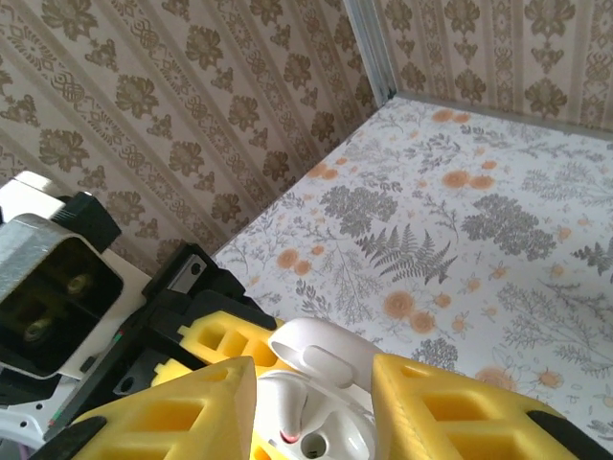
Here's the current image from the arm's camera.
How much distance separates the camera from the charging case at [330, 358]? It's roughly 109 mm from the lens.
Determine the left-right offset of the charging case from the fingertips. For the charging case: 5 mm to the right.
